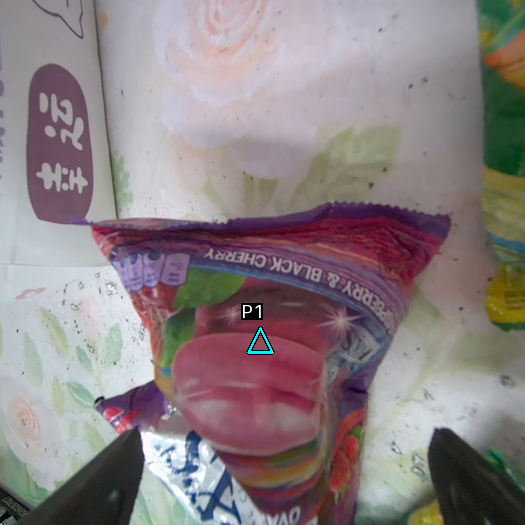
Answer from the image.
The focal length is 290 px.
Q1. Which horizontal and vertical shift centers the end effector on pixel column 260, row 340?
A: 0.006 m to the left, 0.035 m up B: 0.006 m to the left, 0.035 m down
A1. A

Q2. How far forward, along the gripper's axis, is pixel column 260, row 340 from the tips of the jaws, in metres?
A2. 0.006 m

